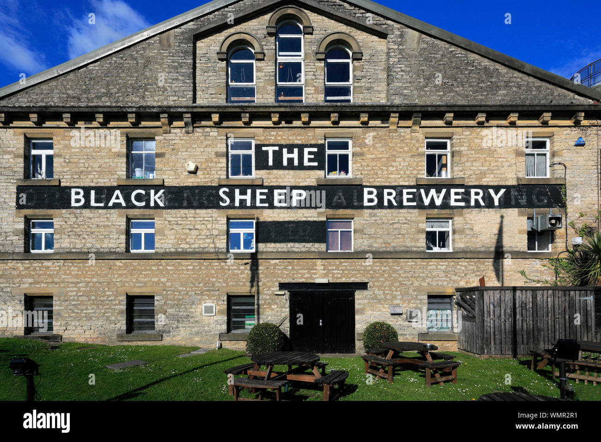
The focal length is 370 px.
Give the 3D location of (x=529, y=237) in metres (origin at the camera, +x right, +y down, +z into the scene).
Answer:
(9.27, 0.67, 15.03)

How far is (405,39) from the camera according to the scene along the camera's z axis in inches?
597

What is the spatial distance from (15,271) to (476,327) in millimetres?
17254

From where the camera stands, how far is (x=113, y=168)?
1480cm

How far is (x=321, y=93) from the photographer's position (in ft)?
49.7

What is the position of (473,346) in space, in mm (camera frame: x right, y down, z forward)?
(6014, 4360, 12883)

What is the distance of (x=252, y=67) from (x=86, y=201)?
860cm

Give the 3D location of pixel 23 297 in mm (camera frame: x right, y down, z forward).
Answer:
(-10667, 2932, 14297)

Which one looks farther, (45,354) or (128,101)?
(128,101)

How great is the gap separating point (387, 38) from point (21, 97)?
15.0 metres

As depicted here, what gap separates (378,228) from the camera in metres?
14.7

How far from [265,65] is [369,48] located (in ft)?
14.2

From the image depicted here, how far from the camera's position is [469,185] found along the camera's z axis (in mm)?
14773

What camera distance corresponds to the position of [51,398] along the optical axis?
8.34m

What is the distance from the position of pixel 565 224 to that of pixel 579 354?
20.5 ft

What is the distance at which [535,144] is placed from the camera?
15242 mm

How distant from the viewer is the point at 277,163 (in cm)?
1488

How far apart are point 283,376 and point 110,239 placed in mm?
9613

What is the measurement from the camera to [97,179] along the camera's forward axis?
1473cm
